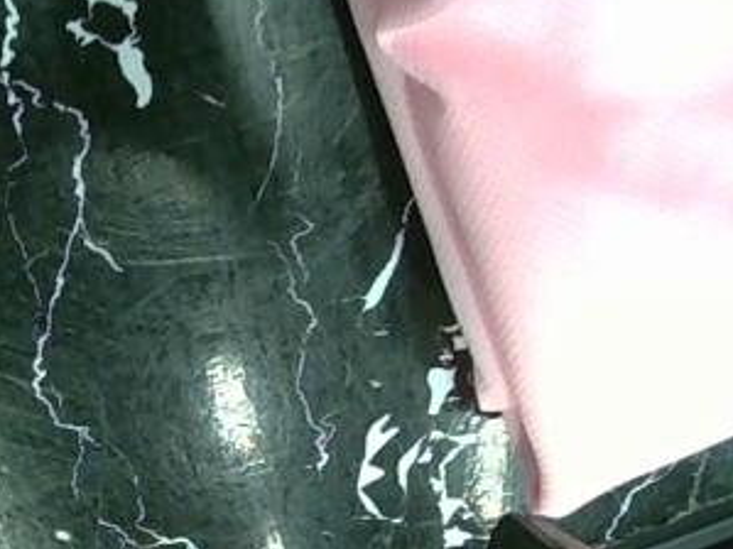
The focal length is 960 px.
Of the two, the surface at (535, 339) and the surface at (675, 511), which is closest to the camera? the surface at (535, 339)
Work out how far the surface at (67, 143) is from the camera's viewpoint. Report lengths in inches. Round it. roughly 6 inches
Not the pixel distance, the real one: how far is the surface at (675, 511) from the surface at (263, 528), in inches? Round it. roughly 5 inches
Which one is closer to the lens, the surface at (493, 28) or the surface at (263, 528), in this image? the surface at (493, 28)
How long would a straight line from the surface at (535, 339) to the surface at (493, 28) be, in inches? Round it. roughly 2 inches
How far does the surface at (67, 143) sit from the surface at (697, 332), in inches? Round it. roughly 5 inches
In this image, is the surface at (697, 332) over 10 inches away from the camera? no
